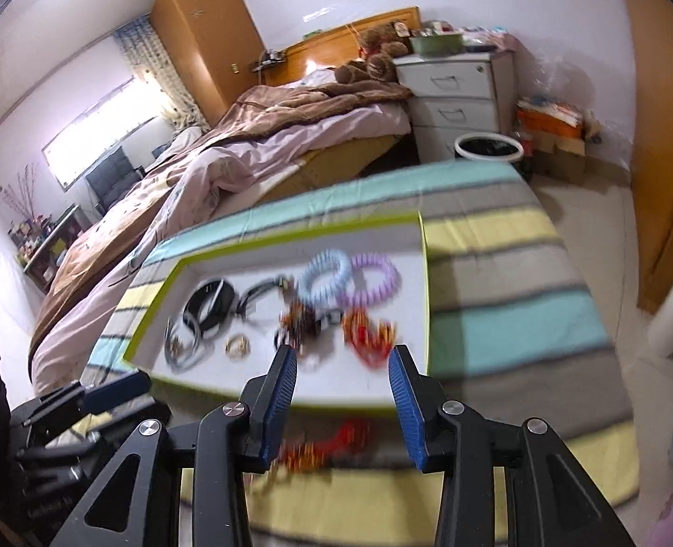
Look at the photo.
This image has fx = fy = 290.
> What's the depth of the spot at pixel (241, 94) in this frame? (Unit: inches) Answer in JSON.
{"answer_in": 76.9}
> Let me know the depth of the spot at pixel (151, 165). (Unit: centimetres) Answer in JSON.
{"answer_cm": 214.7}
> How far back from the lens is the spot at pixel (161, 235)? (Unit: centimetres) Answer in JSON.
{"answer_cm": 62.2}
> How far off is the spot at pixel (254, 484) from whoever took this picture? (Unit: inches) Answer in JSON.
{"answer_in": 5.6}
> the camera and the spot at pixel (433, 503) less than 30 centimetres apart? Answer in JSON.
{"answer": true}
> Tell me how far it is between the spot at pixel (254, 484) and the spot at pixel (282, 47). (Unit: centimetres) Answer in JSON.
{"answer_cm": 258.8}
